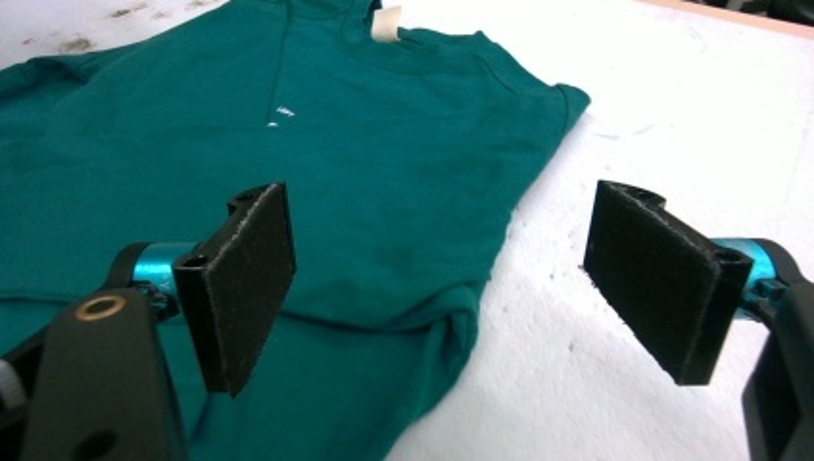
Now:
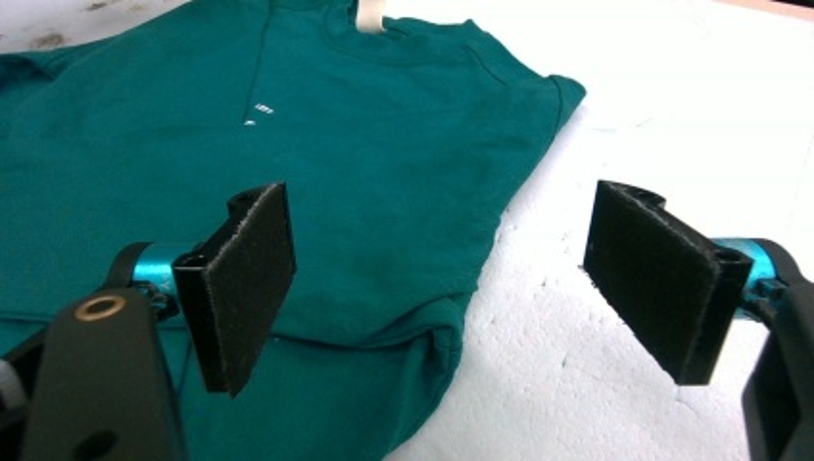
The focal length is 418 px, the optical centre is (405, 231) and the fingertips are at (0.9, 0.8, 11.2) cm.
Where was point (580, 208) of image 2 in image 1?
[583, 207]
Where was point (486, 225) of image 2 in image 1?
[498, 221]
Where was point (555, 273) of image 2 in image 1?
[563, 266]
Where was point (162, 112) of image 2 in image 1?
[189, 113]
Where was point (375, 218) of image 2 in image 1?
[394, 213]
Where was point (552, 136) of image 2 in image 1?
[559, 140]
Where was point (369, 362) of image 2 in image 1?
[391, 343]
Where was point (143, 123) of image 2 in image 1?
[172, 124]
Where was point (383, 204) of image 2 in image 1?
[401, 201]
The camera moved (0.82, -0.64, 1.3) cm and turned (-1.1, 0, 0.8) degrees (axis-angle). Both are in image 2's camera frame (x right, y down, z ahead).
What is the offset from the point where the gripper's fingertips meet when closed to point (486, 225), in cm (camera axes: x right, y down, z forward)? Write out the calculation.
In image 1: (498, 221)
Lens distortion: small
Without the rotation = (498, 221) rotated by (1.1, 0, -0.8) degrees = (498, 212)
Shift in y = 212 - 225 = -13 px
Pixels from centre = 212 - 231 = -19 px
Depth = (focal length * move down - pixels from centre * move ahead) / shift = (418 * (-0.64) - (-19) * 1.3) / (-13) = (-267.52 - (-24.7)) / (-13) = -242.82 / (-13) = 18.7 cm
Right of the camera = (x - centre x) * depth / focal length = (486 - 405) * 18.7 / 418 = 3.6 cm
Down from the camera = (y - centre y) * depth / focal length = (225 - 231) * 18.7 / 418 = -0.3 cm
Offset = (right, down, depth) - fingertips = (3.6, -0.3, 18.7) - (0.9, 0.8, 11.2) = (2.7, -1.1, 7.5) cm
Would the fingertips close on that exact spot? no
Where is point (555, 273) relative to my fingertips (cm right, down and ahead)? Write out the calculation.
In image 1: (563, 266)
Lens distortion: small
Without the rotation = (563, 266) rotated by (1.1, 0, -0.8) degrees = (563, 256)
Shift in y = 256 - 273 = -17 px
Pixels from centre = 256 - 231 = 25 px
Depth = (focal length * move down - pixels from centre * move ahead) / shift = (418 * (-0.64) - 25 * 1.3) / (-17) = (-267.52 - 32.5) / (-17) = -300.02 / (-17) = 17.6 cm
Right of the camera = (x - centre x) * depth / focal length = (555 - 405) * 17.6 / 418 = 6.3 cm
Down from the camera = (y - centre y) * depth / focal length = (273 - 231) * 17.6 / 418 = 1.8 cm
Offset = (right, down, depth) - fingertips = (6.3, 1.8, 17.6) - (0.9, 0.8, 11.2) = (5.4, 1.0, 6.4) cm
Would the fingertips close on that exact spot? no
